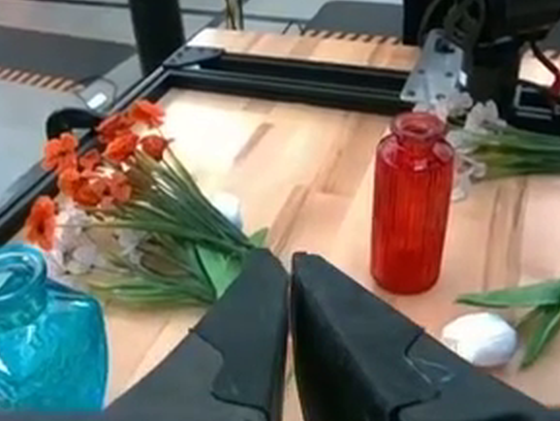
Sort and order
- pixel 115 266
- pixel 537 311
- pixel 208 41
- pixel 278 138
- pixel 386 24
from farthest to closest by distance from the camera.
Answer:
pixel 386 24
pixel 208 41
pixel 278 138
pixel 115 266
pixel 537 311

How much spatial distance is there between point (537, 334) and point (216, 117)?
0.401 m

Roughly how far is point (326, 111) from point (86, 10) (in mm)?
2979

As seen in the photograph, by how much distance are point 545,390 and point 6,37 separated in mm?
3223

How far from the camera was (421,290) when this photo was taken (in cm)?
47.7

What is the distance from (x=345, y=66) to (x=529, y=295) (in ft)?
1.276

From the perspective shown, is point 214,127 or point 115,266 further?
point 214,127

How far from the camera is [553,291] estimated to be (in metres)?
0.453

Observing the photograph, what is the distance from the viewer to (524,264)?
0.499m

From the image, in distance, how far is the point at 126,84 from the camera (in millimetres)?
2589

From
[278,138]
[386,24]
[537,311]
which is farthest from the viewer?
[386,24]

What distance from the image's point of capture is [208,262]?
0.478 metres

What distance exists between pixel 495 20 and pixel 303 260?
54.1cm

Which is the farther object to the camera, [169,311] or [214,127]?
[214,127]

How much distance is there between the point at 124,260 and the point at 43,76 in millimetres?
2451

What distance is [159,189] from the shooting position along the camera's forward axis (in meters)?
0.504

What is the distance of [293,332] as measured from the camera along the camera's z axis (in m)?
0.093

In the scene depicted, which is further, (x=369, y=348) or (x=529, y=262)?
(x=529, y=262)

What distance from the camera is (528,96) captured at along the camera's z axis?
66.3 cm

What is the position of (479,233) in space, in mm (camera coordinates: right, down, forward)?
(162, 18, 529)

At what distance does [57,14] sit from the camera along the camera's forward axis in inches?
128.12

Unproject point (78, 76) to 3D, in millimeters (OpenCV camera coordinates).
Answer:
(-886, -586, 2662)

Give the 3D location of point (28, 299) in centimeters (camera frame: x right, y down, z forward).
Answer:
(-13.6, 4.8, 33.1)
